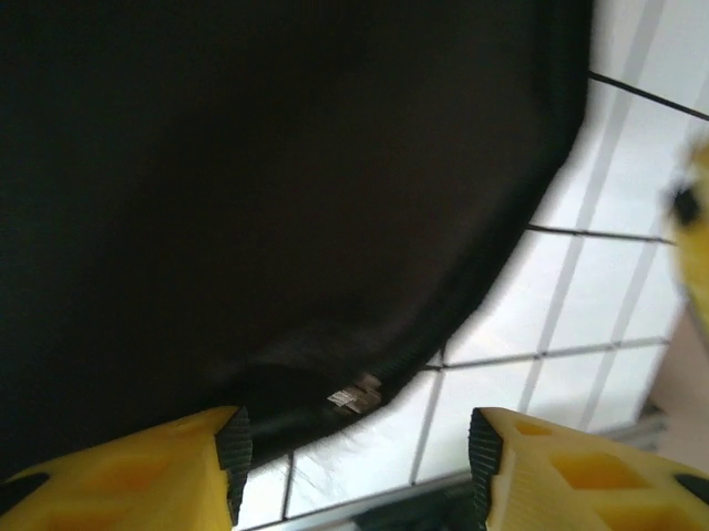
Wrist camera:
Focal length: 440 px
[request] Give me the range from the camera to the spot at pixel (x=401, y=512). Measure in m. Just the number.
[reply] 0.322
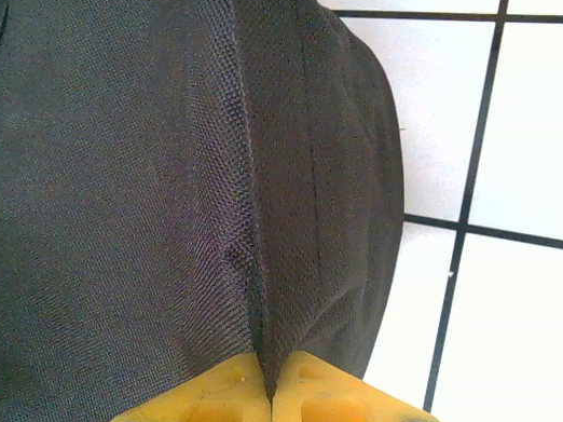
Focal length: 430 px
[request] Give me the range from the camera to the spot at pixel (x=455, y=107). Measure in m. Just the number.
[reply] 0.206
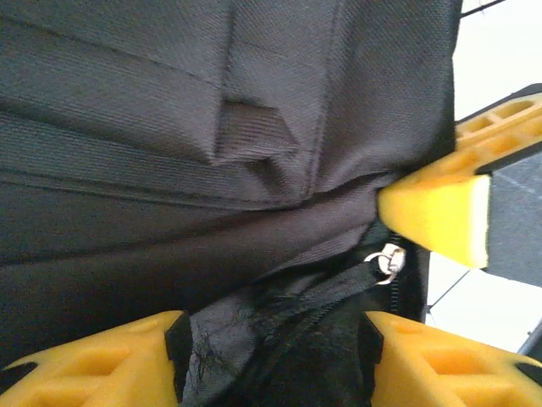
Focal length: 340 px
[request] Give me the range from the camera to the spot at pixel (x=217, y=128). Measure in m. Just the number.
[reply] 0.085
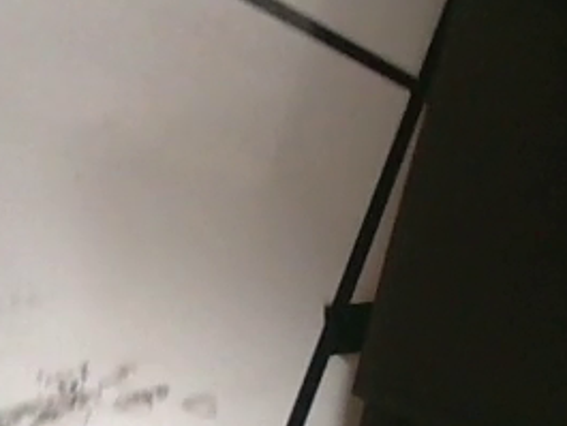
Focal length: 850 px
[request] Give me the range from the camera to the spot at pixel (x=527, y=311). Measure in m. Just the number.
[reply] 0.174
